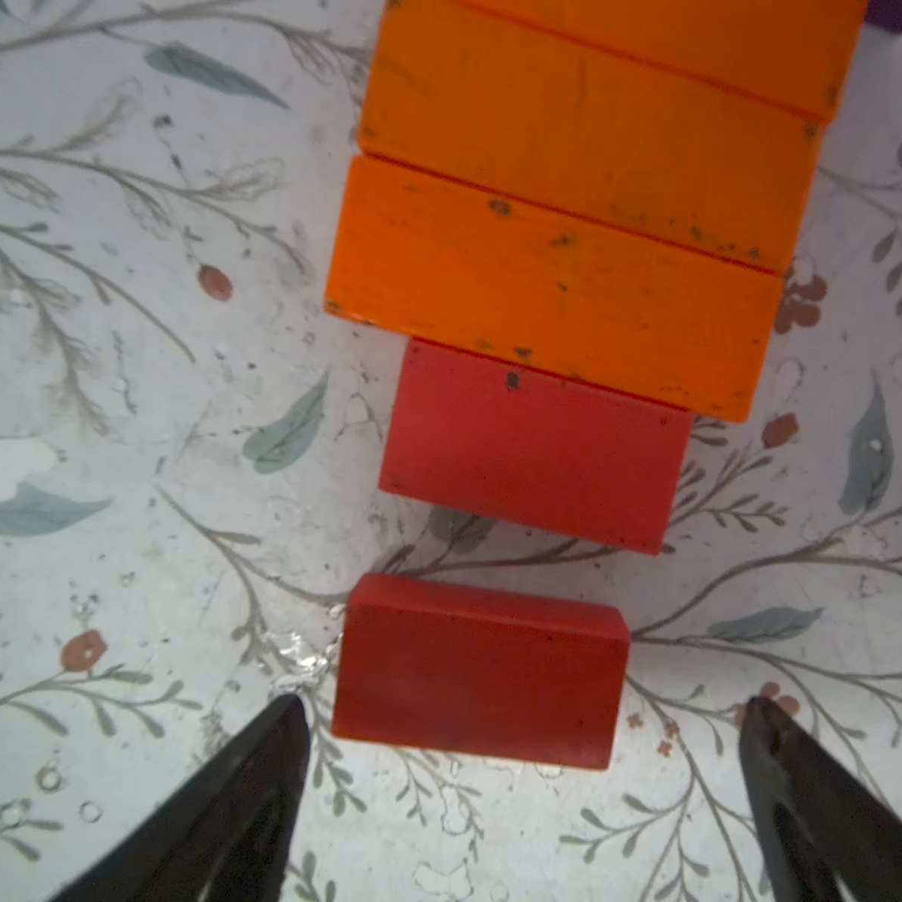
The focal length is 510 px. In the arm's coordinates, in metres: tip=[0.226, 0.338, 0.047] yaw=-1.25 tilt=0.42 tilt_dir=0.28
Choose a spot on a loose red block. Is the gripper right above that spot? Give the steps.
Loose red block: at (481, 671)
Going straight down, the gripper lands at: (527, 693)
Offset right in the image ≈ -0.010 m
Offset up in the image ≈ 0.005 m
Image right, in the arm's axes = (cos(yaw), sin(yaw)) = (cos(-1.25), sin(-1.25)) = (0.315, -0.949)
Image up, in the arm's axes = (-sin(yaw), cos(yaw)) = (0.949, 0.315)
Move = offset right · image right + offset up · image up = -0.010 · (0.315, -0.949) + 0.005 · (0.949, 0.315) = (0.002, 0.011) m
New position = tip + move = (0.226, 0.338) + (0.002, 0.011) = (0.228, 0.349) m
Length of the move = √(0.002² + 0.011²) = 0.011 m
Lined up (within 0.02 m)? 0.011 < 0.02, so yes
